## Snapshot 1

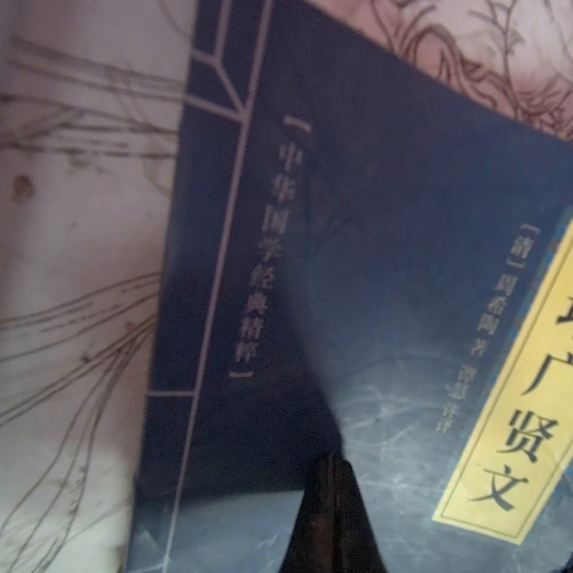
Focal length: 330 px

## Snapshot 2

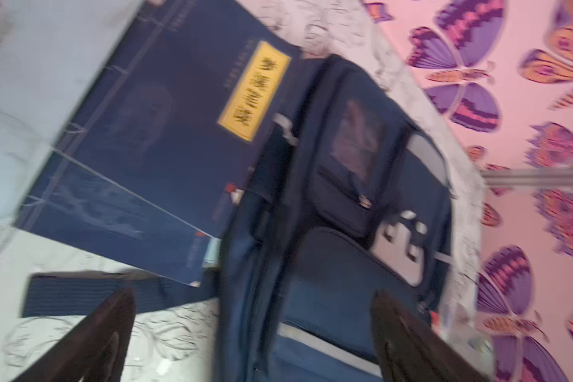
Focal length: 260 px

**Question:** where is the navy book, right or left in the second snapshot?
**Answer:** left

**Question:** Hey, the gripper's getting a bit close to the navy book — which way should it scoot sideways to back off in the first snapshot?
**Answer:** left

